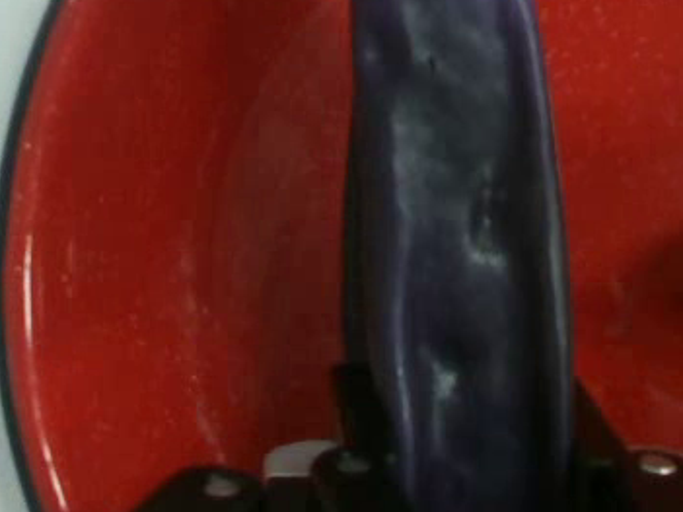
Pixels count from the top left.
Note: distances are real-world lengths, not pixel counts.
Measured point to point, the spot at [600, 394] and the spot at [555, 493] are 9.3 cm apart.
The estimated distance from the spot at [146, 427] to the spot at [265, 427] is 2.5 cm.
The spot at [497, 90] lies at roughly 15.0 cm from the camera.
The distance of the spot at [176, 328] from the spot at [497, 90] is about 11.0 cm.
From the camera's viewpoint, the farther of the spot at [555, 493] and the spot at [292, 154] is the spot at [292, 154].
